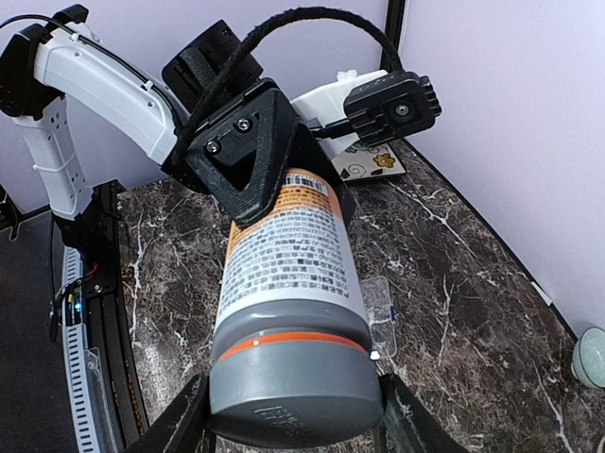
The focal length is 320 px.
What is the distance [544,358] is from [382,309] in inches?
12.48

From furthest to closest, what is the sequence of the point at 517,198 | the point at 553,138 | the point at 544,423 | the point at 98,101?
the point at 517,198
the point at 553,138
the point at 544,423
the point at 98,101

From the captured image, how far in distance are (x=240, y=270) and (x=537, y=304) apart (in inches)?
24.31

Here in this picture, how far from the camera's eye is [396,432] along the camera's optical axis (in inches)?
2.84

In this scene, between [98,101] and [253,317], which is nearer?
[253,317]

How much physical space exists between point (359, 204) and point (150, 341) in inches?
18.04

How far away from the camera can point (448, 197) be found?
655 mm

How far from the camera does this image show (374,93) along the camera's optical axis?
0.168 m

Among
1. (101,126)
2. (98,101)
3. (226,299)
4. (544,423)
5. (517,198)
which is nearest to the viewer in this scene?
(226,299)

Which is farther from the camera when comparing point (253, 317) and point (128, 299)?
point (128, 299)

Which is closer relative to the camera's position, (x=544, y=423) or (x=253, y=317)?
(x=253, y=317)

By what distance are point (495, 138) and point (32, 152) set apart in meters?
0.783

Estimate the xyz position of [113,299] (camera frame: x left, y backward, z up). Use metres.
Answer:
(0.310, -0.490, -0.125)

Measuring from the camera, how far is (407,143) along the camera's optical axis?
0.796 metres

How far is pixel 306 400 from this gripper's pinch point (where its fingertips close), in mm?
25

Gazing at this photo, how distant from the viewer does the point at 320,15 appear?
14.0 cm

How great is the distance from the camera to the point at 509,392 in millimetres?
385

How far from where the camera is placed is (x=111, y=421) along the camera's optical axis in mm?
358

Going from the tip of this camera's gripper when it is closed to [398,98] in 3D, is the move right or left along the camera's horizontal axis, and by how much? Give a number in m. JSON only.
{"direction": "right", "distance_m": 0.059}

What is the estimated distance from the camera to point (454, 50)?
0.555m

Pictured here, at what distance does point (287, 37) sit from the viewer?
62.2cm

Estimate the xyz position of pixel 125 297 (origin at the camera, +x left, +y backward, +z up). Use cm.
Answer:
(28.8, -49.6, -12.1)

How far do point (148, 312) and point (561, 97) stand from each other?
30.30 inches

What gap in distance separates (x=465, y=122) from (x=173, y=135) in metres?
0.600

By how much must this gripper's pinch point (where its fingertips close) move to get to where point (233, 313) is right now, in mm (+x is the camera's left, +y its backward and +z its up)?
(19, -1, 26)

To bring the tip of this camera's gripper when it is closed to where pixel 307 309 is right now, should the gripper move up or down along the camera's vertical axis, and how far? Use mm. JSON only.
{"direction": "up", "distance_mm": 29}

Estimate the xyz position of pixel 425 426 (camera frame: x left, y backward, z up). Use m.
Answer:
(-0.031, -0.062, -0.047)
